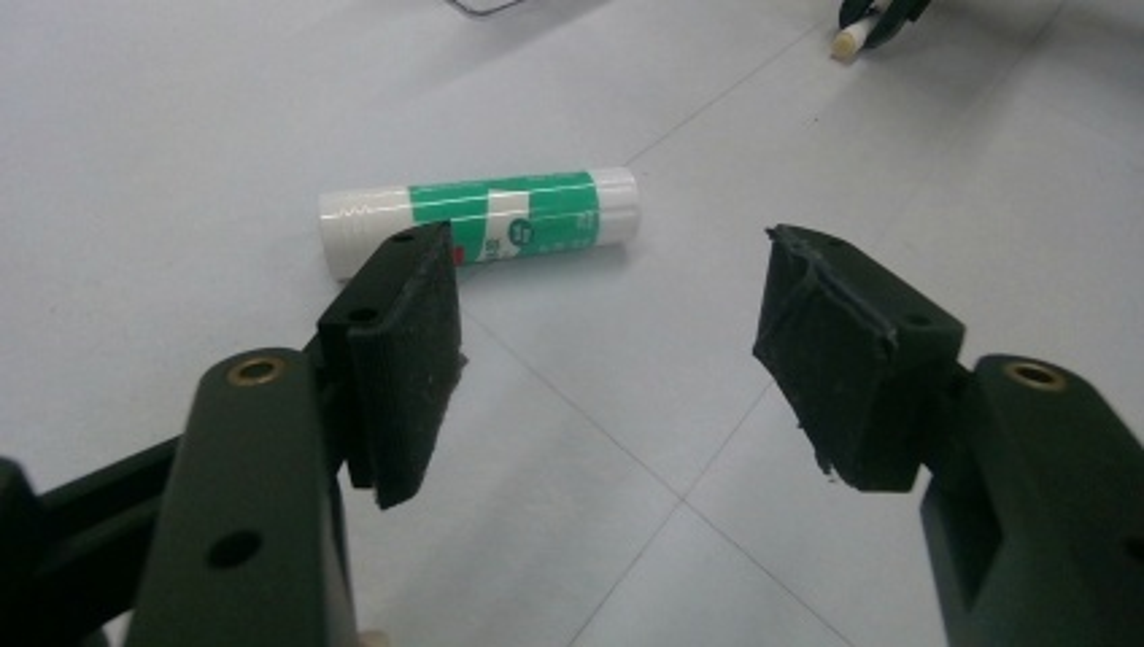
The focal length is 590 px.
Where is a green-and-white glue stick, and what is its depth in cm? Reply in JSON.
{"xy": [538, 214], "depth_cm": 17.8}
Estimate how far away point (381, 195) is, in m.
0.171
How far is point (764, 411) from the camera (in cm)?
17.5
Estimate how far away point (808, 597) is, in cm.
14.6
